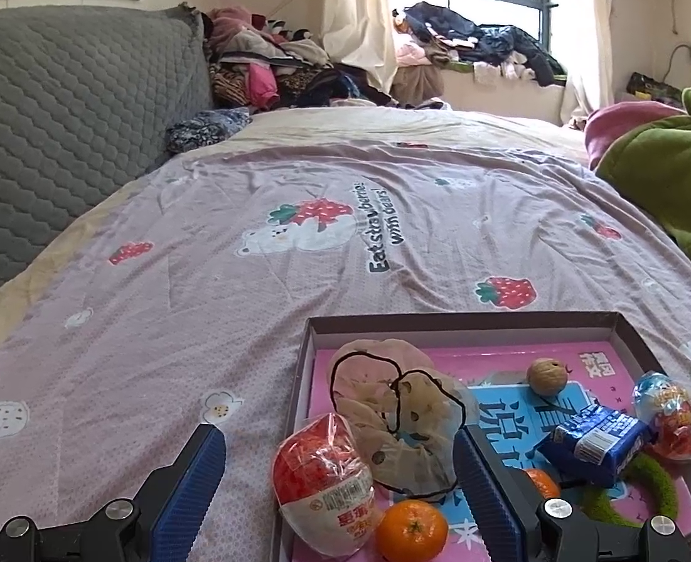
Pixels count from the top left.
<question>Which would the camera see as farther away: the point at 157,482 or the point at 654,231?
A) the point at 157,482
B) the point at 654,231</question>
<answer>B) the point at 654,231</answer>
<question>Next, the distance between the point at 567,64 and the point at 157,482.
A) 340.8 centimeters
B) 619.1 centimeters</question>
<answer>A) 340.8 centimeters</answer>
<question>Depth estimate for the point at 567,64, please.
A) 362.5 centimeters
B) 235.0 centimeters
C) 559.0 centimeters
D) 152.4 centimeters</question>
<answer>B) 235.0 centimeters</answer>
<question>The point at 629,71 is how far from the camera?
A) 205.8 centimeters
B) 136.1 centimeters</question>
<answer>A) 205.8 centimeters</answer>
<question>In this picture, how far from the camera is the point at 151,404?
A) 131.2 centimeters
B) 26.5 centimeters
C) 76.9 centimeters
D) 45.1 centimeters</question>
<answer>B) 26.5 centimeters</answer>
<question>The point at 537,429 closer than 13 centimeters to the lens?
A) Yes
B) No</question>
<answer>B) No</answer>
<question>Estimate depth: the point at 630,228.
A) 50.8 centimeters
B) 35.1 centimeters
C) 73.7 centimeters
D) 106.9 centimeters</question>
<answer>A) 50.8 centimeters</answer>
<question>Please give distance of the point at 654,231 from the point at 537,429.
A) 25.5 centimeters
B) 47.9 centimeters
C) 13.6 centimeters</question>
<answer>B) 47.9 centimeters</answer>
